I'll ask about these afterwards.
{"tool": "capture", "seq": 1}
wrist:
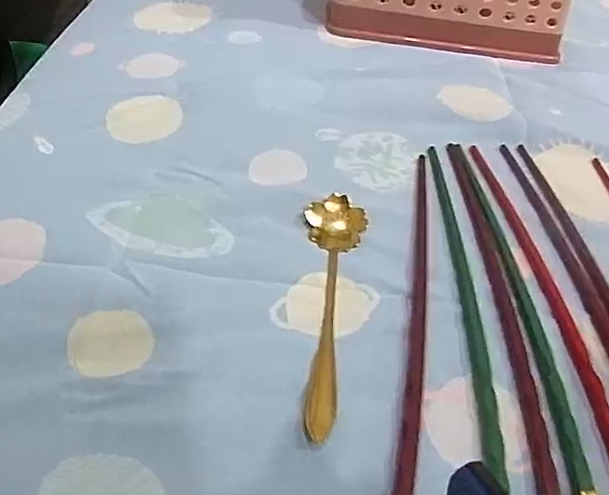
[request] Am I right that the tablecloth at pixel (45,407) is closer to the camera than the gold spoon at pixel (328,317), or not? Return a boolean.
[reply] True
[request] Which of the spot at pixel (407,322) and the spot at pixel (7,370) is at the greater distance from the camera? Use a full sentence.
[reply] Comparing the spot at pixel (407,322) with the spot at pixel (7,370), the object at greater depth is the spot at pixel (407,322).
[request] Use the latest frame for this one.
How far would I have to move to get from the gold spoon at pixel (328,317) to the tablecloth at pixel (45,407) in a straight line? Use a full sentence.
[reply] Taking depth into account, the gold spoon at pixel (328,317) and the tablecloth at pixel (45,407) are 11.9 centimeters apart.
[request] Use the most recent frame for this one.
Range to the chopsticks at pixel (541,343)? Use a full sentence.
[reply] In camera coordinates, the chopsticks at pixel (541,343) have a depth of 23.1 centimeters.
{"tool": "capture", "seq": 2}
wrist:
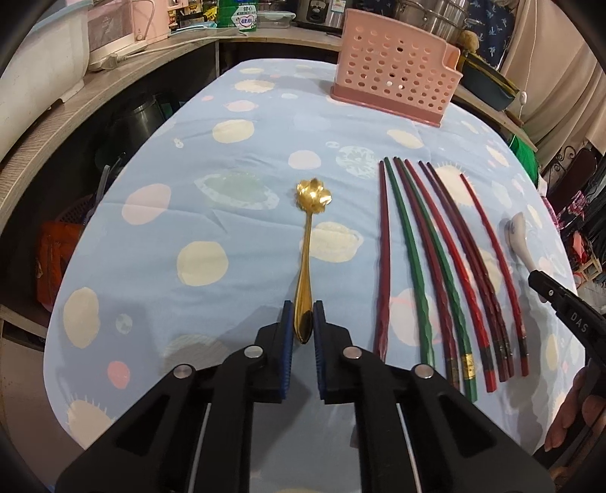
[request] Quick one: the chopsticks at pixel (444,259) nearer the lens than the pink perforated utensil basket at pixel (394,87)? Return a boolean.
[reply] True
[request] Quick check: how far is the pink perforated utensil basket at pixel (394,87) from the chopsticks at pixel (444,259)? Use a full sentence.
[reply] The pink perforated utensil basket at pixel (394,87) and the chopsticks at pixel (444,259) are 25.7 centimeters apart.
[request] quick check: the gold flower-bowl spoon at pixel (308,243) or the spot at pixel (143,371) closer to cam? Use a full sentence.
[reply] Measured from the camera, the closer of the gold flower-bowl spoon at pixel (308,243) and the spot at pixel (143,371) is the spot at pixel (143,371).
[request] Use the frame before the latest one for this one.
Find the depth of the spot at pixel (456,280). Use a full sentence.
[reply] The depth of the spot at pixel (456,280) is 25.5 centimeters.
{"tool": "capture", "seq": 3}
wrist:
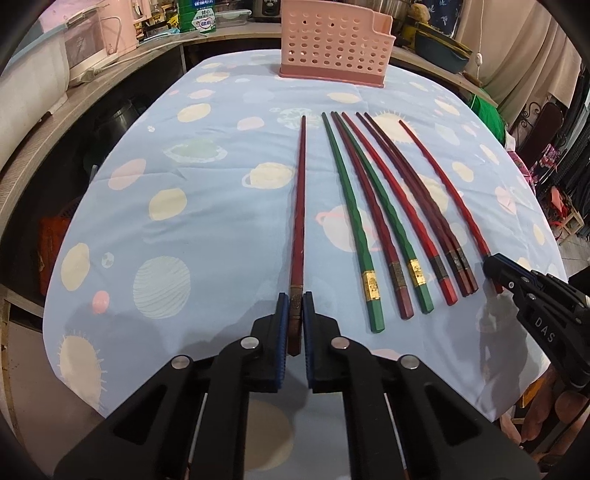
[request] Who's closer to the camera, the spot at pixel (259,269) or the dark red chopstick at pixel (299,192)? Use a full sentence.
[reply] Comparing the spot at pixel (259,269) with the dark red chopstick at pixel (299,192), the nearer to the camera is the spot at pixel (259,269).
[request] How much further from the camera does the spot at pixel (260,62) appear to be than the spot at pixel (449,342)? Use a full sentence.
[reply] Relative to the camera, the spot at pixel (260,62) is deeper than the spot at pixel (449,342) by 23.4 centimeters.
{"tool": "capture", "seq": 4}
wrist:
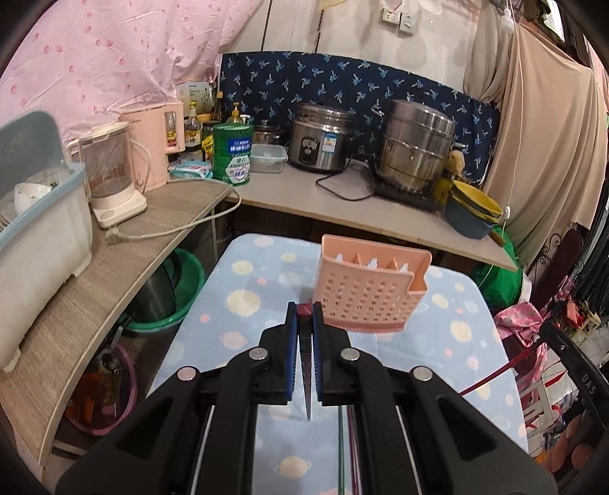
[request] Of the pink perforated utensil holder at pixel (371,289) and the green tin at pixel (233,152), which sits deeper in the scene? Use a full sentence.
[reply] Ranking the pink perforated utensil holder at pixel (371,289) and the green tin at pixel (233,152) by depth, the farther comes out as the green tin.
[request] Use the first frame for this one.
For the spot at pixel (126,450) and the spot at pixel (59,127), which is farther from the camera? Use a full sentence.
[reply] Of the spot at pixel (126,450) and the spot at pixel (59,127), the more remote from the camera is the spot at pixel (59,127).
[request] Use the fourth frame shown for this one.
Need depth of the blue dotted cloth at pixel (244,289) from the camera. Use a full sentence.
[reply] Looking through the camera, the blue dotted cloth at pixel (244,289) is about 43.8 centimeters away.
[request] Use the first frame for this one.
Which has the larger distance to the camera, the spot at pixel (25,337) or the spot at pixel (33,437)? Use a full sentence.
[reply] Of the spot at pixel (25,337) and the spot at pixel (33,437), the one with the larger depth is the spot at pixel (25,337).
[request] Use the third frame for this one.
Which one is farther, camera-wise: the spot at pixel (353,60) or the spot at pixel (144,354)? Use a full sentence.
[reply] Of the spot at pixel (353,60) and the spot at pixel (144,354), the camera is farther from the spot at pixel (353,60).
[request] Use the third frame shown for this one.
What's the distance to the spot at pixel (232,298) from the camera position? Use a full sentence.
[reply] Relative to the camera, the spot at pixel (232,298) sits at a depth of 13.4 centimeters.
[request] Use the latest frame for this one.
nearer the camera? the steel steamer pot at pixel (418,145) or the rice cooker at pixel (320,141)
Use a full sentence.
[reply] Of the rice cooker at pixel (320,141) and the steel steamer pot at pixel (418,145), the one nearer the lens is the steel steamer pot.
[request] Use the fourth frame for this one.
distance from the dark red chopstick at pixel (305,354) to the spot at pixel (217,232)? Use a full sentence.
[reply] The direct distance between the dark red chopstick at pixel (305,354) and the spot at pixel (217,232) works out to 80.3 centimeters.
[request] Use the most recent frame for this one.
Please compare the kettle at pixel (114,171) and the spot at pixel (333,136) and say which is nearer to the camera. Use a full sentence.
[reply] In the depth comparison of the kettle at pixel (114,171) and the spot at pixel (333,136), the closer one is the kettle at pixel (114,171).
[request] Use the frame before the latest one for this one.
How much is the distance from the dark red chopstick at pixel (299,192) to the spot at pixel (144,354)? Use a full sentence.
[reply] Measured point to point, the dark red chopstick at pixel (299,192) and the spot at pixel (144,354) are 16.4 centimeters apart.
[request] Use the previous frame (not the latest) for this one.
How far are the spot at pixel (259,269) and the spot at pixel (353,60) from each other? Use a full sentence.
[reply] A string stretched from the spot at pixel (259,269) to the spot at pixel (353,60) would measure 36.0 centimeters.
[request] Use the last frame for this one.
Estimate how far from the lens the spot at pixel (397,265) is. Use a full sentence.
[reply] From where the picture was taken, the spot at pixel (397,265) is about 38.4 centimeters away.
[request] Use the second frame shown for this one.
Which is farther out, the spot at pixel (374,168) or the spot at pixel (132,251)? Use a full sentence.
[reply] Of the spot at pixel (374,168) and the spot at pixel (132,251), the camera is farther from the spot at pixel (374,168).
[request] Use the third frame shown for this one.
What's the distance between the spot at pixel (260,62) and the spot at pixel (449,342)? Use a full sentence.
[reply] Between the spot at pixel (260,62) and the spot at pixel (449,342), the distance is 52.7 centimeters.
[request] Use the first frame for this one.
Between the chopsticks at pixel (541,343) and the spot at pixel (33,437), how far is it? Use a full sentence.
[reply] The chopsticks at pixel (541,343) lie at a distance from the spot at pixel (33,437) of about 21.1 centimeters.
